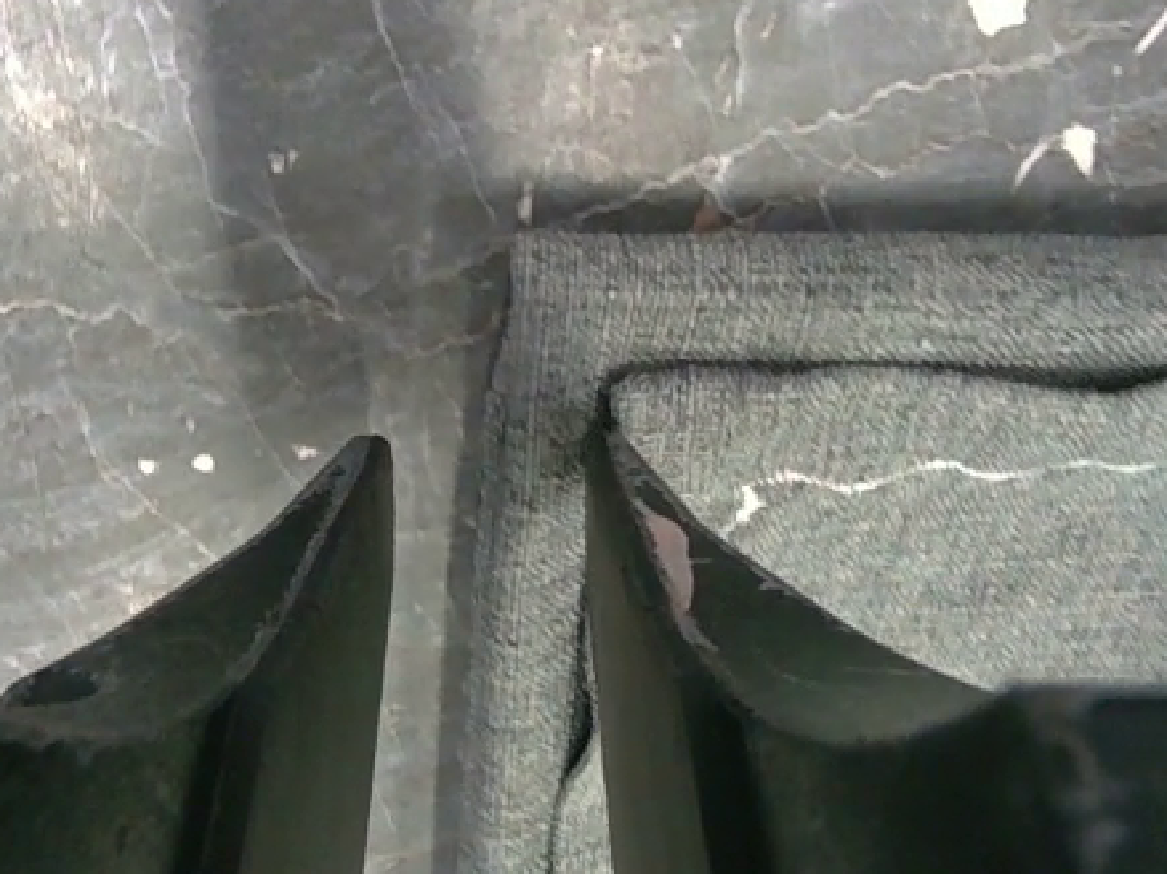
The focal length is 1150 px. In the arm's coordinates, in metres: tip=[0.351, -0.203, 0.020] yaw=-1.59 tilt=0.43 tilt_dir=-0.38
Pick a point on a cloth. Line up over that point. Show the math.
Cloth: at (1157, 455)
Spot straight below the gripper: (478, 441)
Error right in the image ≈ 0.100 m
Error up in the image ≈ -0.011 m
Image right, in the arm's axes = (cos(yaw), sin(yaw)) = (cos(-1.59), sin(-1.59)) = (-0.019, -1.000)
Image up, in the arm's axes = (-sin(yaw), cos(yaw)) = (1.000, -0.019)
Move = error right × image right + error up × image up = 0.100 × (-0.019, -1.000) + (-0.011) × (1.000, -0.019) = (-0.013, -0.100) m
New position = tip + move = (0.351, -0.203) + (-0.013, -0.100) = (0.338, -0.303) m
Distance to move = √((-0.013)² + (-0.100)²) = 0.101 m
Lined up before the move (within 0.02 m)? 0.101 ≥ 0.02, so no
